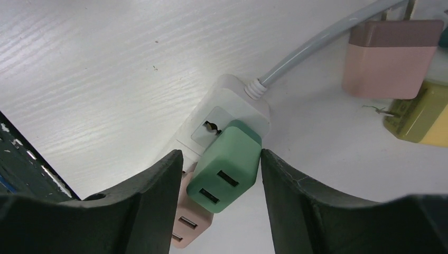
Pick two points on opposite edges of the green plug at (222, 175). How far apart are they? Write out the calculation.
Real size ≈ 5.8 cm
Edge pixels: (200, 204), (256, 133)
Size in the image = √((256 - 200)² + (204 - 133)²) = 90 px
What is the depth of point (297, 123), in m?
0.188
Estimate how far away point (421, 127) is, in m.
0.151
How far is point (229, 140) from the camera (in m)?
0.138
